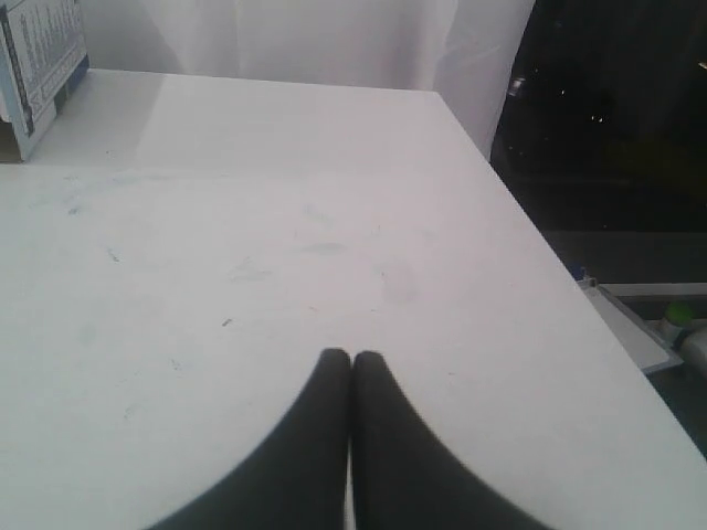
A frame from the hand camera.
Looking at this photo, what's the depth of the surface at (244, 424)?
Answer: 28.5 cm from the camera.
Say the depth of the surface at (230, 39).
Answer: Roughly 73.2 cm from the viewpoint.
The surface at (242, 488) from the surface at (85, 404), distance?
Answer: About 25.9 cm, straight-line.
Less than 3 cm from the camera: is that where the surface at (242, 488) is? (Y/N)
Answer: N.
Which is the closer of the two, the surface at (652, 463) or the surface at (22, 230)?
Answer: Looks like the surface at (652, 463).
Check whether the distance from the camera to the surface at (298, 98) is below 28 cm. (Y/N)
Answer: N.
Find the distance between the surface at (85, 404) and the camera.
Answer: About 28.6 cm.
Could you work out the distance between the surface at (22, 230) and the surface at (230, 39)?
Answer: About 43.0 cm.
